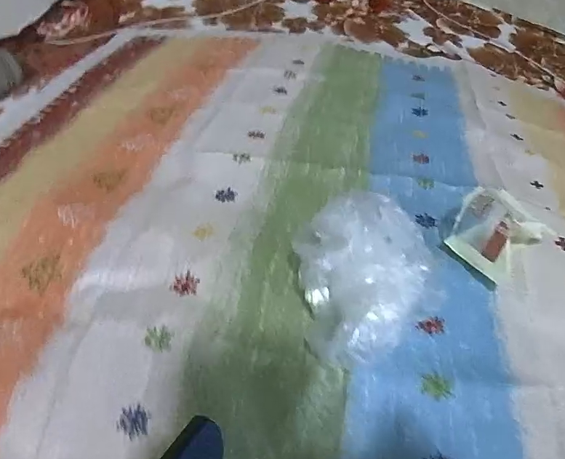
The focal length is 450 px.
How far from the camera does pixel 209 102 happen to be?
0.570 m

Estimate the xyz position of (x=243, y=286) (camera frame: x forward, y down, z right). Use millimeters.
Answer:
(332, 42, -29)

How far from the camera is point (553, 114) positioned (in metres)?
0.652

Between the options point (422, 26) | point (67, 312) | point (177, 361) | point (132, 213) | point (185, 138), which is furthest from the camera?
point (422, 26)

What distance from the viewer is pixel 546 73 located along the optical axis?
0.787 metres

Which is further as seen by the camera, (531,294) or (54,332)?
(531,294)

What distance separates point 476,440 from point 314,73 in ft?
1.846

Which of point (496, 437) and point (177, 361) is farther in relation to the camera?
point (177, 361)

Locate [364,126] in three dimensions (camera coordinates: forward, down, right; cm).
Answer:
(53.3, -12.7, 9.6)

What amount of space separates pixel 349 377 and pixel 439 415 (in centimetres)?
6.3

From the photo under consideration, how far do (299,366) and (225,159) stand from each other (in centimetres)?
25.8

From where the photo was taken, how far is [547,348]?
0.289 metres

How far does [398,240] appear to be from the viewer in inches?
11.40

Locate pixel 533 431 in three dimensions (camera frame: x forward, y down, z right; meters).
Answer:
(0.235, 0.131, 0.160)

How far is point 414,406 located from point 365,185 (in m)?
0.240

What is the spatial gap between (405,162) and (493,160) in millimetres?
118

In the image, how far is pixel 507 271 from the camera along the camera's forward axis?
35.0 centimetres

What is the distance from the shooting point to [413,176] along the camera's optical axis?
0.458 metres

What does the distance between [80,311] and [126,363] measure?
65 mm

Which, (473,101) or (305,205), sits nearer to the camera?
(305,205)

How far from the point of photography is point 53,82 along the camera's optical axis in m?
0.656

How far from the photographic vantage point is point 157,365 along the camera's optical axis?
0.277 m

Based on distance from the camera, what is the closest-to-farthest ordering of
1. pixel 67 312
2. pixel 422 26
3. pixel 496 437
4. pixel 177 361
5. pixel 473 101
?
pixel 496 437
pixel 177 361
pixel 67 312
pixel 473 101
pixel 422 26
